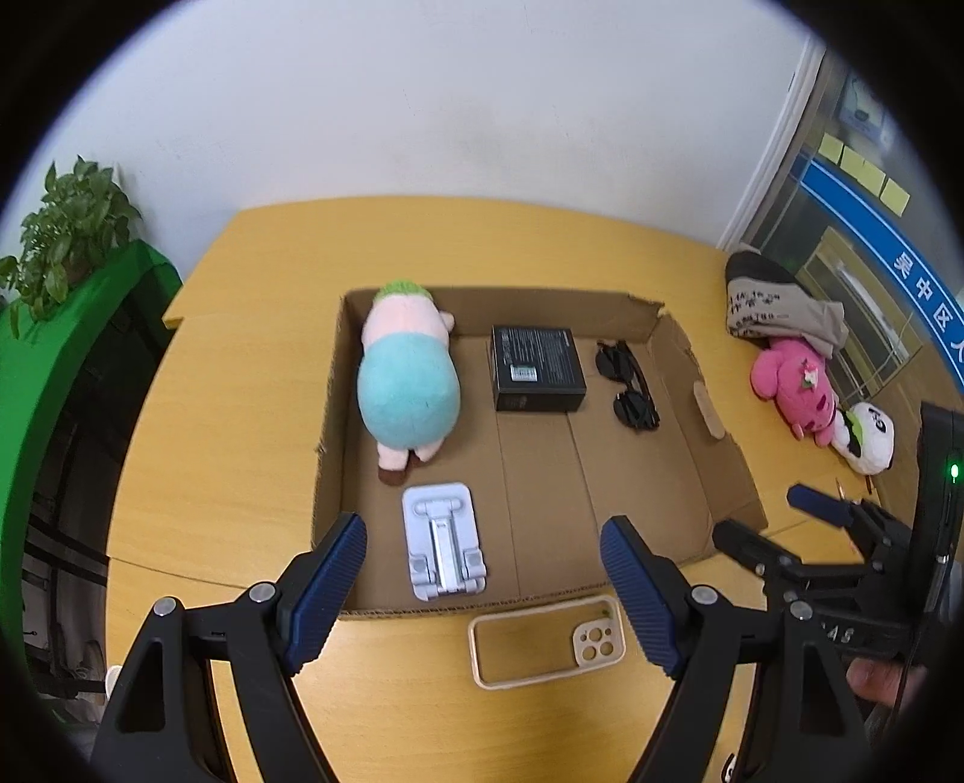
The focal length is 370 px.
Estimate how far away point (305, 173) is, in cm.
61.1
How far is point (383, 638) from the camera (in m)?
0.279
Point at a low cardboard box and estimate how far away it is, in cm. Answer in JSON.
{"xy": [329, 421], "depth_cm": 30.5}
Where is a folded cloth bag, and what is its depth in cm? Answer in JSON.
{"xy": [778, 308], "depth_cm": 52.7}
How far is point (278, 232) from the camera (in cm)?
58.5
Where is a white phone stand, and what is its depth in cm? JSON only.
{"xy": [443, 545], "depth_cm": 30.8}
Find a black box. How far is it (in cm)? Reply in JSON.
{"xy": [535, 367], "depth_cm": 40.4}
